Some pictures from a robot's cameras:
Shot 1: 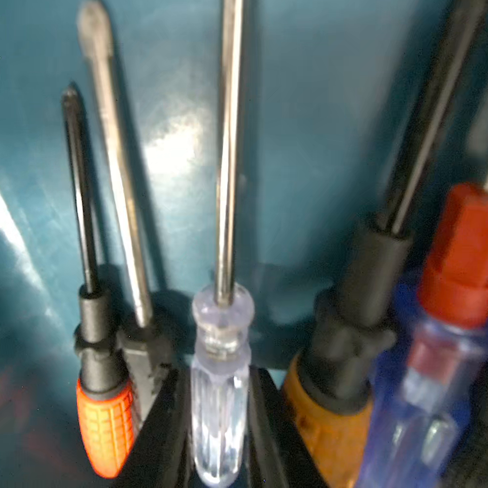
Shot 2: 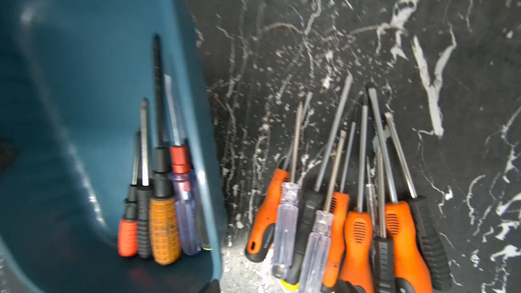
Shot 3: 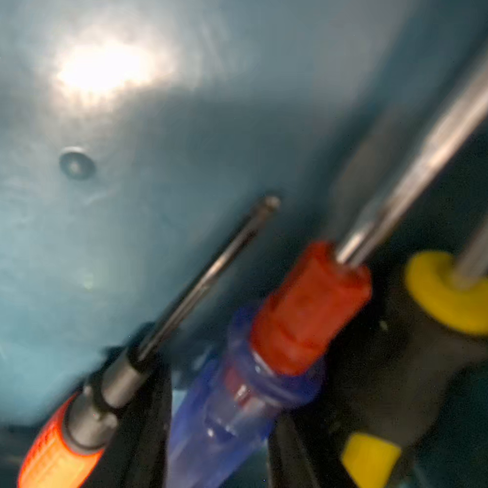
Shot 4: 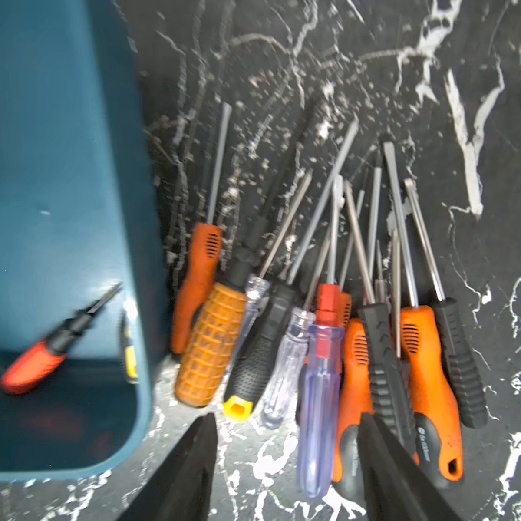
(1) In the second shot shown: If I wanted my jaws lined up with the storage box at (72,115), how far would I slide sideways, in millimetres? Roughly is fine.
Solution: 185 mm to the left.
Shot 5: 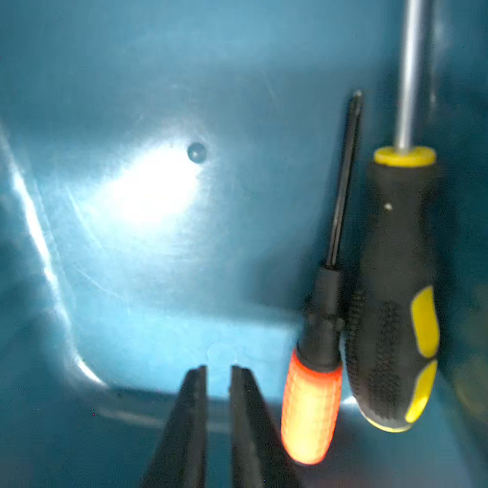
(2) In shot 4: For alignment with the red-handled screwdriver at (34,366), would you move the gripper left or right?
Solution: Easy: left.
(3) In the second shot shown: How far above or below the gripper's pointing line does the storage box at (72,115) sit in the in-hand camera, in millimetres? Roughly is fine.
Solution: I'd say 50 mm up.
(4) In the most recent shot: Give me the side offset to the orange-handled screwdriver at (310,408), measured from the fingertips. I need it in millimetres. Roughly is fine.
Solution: For the orange-handled screwdriver at (310,408): 31 mm to the right.
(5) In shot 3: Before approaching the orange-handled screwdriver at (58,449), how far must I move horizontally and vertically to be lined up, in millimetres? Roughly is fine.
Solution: Needs 46 mm to the left and 12 mm down to point at the orange-handled screwdriver at (58,449).
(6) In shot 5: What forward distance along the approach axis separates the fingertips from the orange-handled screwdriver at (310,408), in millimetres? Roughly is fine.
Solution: About 12 mm, forward only.
